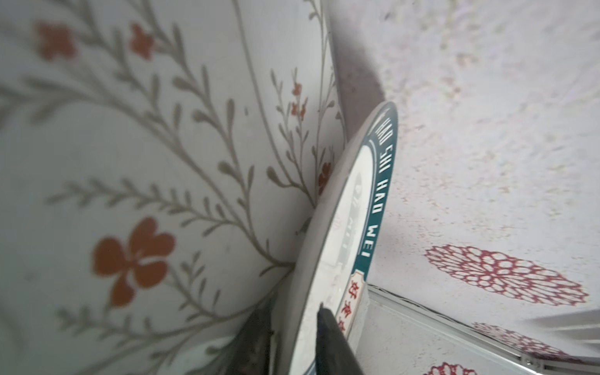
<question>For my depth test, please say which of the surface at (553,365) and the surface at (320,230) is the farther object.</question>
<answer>The surface at (553,365).</answer>
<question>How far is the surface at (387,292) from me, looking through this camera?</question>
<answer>80 centimetres.</answer>
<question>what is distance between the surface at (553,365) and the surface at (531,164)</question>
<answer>70 centimetres.</answer>
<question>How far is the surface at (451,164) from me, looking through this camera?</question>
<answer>21 centimetres.</answer>
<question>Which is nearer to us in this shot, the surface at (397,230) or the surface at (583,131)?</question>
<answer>The surface at (583,131).</answer>
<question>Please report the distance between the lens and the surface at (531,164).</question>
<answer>17 centimetres.</answer>
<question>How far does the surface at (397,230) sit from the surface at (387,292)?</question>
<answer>51 centimetres.</answer>
